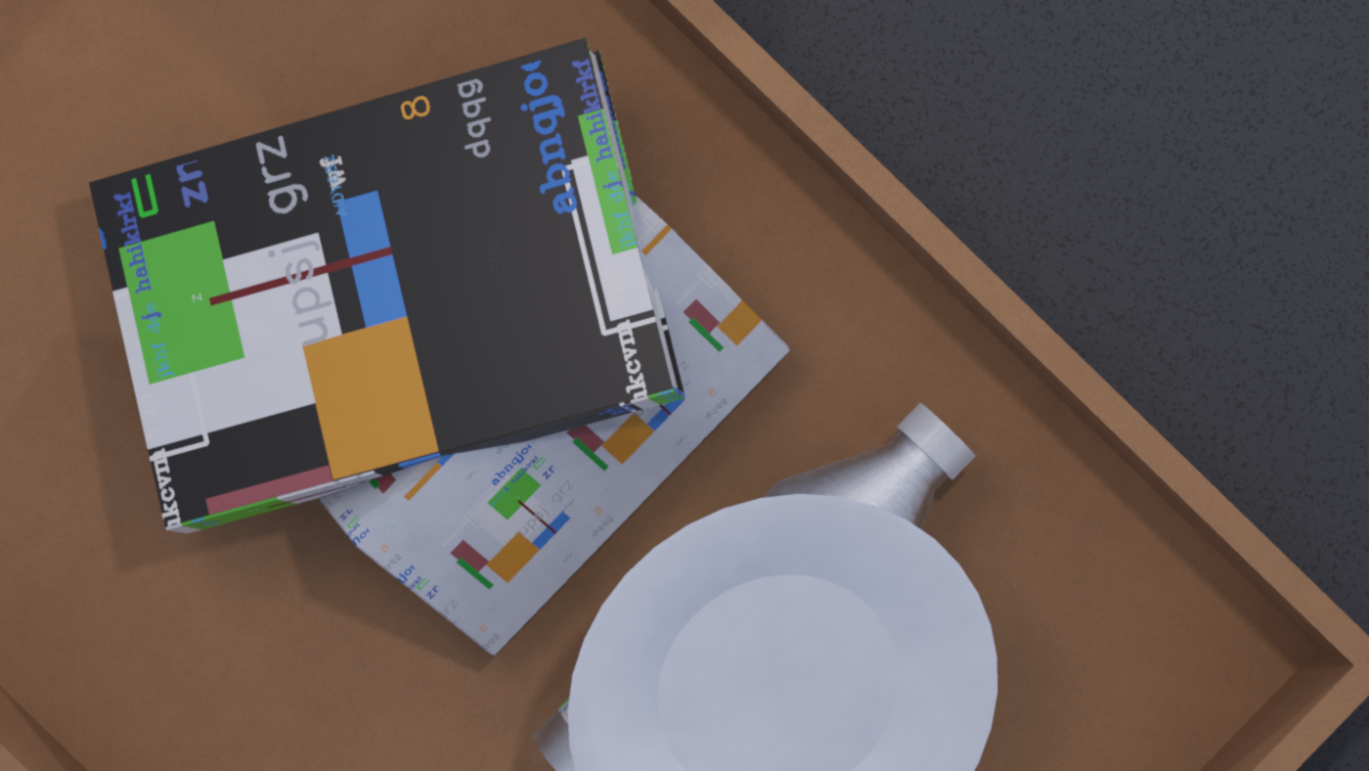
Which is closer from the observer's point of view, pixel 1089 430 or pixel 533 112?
pixel 533 112

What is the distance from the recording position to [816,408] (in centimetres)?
131.1

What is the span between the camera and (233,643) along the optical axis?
4.304 feet

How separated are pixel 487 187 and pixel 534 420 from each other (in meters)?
0.090

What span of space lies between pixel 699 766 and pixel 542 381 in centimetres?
16.0

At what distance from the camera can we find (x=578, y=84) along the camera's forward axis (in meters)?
1.226

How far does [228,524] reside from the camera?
1.311 m

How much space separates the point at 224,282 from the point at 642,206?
0.161 meters

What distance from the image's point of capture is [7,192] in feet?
4.299

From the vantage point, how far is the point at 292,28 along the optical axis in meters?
1.310

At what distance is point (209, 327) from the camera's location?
1.243m

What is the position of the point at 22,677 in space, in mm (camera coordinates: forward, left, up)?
(1312, 264, -117)

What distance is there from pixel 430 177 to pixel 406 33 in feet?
0.328

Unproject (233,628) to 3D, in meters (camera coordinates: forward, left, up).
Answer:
(1.312, 0.180, -0.097)

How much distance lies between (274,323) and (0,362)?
13.9cm

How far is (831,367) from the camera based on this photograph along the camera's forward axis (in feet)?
4.299

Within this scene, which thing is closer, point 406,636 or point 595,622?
point 595,622

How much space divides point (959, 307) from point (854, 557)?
0.137 m

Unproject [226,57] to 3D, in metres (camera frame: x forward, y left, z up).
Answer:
(1.310, 0.183, 0.131)

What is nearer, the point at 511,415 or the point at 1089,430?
the point at 511,415

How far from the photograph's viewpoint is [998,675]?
51.62 inches
